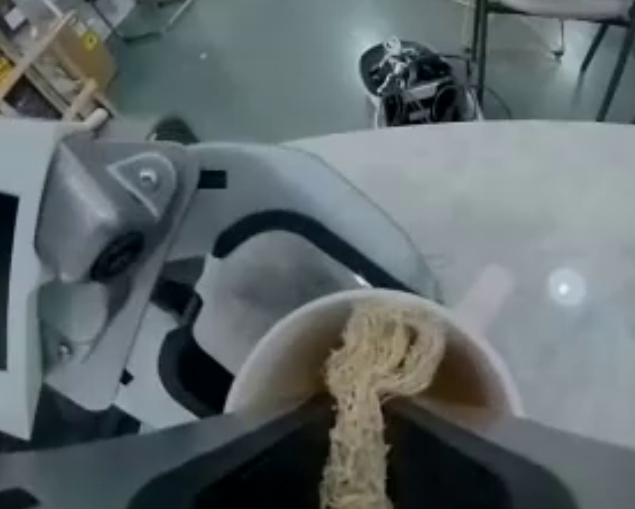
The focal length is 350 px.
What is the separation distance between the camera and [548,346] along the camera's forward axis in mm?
153

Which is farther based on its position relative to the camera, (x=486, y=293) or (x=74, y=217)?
(x=486, y=293)

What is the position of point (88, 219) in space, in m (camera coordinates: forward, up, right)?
(0.078, 0.007, -0.056)

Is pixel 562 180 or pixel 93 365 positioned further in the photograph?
pixel 562 180

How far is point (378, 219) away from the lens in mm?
120

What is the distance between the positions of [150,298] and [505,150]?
0.218 meters

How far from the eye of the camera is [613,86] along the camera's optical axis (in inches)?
30.28

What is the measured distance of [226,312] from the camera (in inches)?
8.43

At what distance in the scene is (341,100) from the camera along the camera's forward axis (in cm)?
127.1

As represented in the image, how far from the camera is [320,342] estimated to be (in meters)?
0.117

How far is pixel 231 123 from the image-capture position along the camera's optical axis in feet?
4.543

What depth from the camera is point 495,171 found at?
20.0cm

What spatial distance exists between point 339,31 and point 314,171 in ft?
5.655

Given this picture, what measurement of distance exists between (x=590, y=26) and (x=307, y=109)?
1335mm

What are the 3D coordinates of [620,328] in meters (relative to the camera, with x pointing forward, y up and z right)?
(0.143, -0.043, 0.157)

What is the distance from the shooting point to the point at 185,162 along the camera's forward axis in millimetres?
103

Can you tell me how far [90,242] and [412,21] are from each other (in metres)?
1.753

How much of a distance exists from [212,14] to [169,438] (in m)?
2.497

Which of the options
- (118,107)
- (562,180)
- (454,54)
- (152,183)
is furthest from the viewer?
(118,107)

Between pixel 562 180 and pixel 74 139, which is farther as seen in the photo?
pixel 562 180

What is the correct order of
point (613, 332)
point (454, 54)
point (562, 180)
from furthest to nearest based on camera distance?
point (454, 54) > point (562, 180) > point (613, 332)

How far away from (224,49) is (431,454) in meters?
2.026

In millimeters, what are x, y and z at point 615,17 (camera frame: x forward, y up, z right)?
(599, 624, 780)
